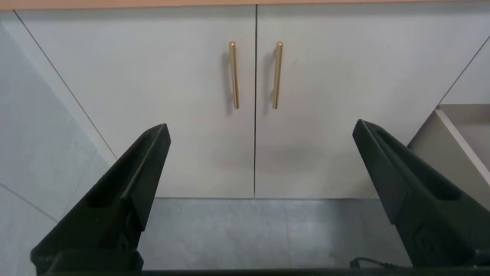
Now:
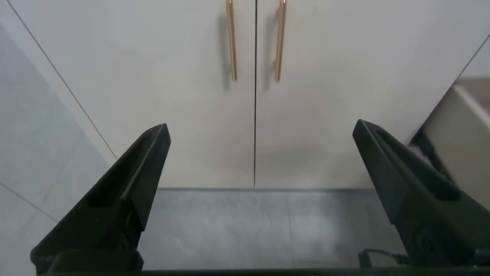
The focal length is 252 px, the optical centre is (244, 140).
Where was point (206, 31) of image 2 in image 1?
[211, 66]
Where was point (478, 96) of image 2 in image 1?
[459, 119]
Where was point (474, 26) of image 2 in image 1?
[450, 63]
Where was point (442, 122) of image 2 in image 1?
[427, 141]
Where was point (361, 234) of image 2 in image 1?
[355, 241]
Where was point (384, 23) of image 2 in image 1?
[370, 60]
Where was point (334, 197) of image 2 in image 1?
[330, 205]
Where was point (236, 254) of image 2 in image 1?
[236, 260]
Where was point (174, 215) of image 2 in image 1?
[179, 222]
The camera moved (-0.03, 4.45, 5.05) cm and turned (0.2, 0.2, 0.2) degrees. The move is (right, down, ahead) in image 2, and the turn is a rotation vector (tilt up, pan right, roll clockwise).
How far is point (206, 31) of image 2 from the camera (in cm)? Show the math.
Match in image 1: (211, 66)
Lens distortion: small
With the camera's turn undone = (211, 66) rotated by (-0.2, -0.2, -0.2) degrees = (210, 67)
Shift in y = 67 - 31 = 36 px
Pixels from centre = 67 - 140 = -73 px
Depth = (focal length * move down - pixels from centre * move ahead) / shift = (252 * 4.45 - (-73) * 5.05) / 36 = (1121.4 - (-368.65)) / 36 = 1490.05 / 36 = 41.4 cm
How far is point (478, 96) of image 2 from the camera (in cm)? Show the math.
Match in image 1: (459, 119)
Lens distortion: small
With the camera's turn undone = (459, 119) rotated by (-0.2, -0.2, -0.2) degrees = (457, 119)
Shift in y = 119 - 96 = 23 px
Pixels from centre = 119 - 140 = -21 px
Depth = (focal length * move down - pixels from centre * move ahead) / shift = (252 * 4.45 - (-21) * 5.05) / 23 = (1121.4 - (-106.05)) / 23 = 1227.45 / 23 = 53.4 cm
